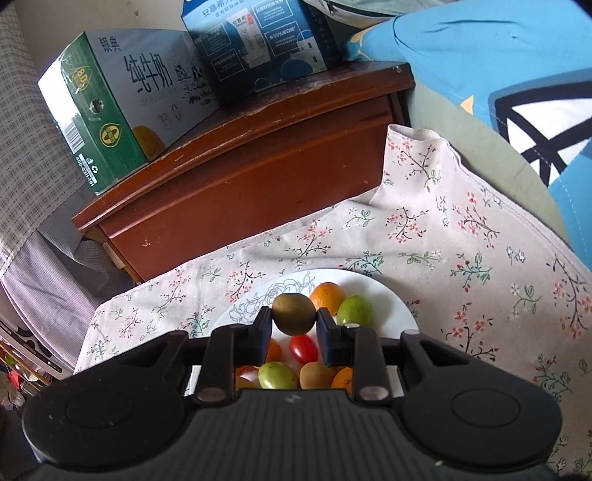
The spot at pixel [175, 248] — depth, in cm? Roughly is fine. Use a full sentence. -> The camera is separated from the spot at pixel [175, 248] by 38cm.
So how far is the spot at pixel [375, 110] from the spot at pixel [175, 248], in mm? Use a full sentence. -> As the crow flies, the spot at pixel [375, 110] to the spot at pixel [175, 248] is 328mm.
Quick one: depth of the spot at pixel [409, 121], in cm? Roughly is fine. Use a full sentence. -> From the lens, the spot at pixel [409, 121] is about 30cm away.
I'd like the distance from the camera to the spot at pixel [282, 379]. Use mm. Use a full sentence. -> The distance between the lens and the spot at pixel [282, 379] is 192mm.
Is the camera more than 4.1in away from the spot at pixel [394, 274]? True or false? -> True.
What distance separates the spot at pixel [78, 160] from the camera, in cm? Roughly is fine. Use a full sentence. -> The spot at pixel [78, 160] has a depth from the camera of 27cm.
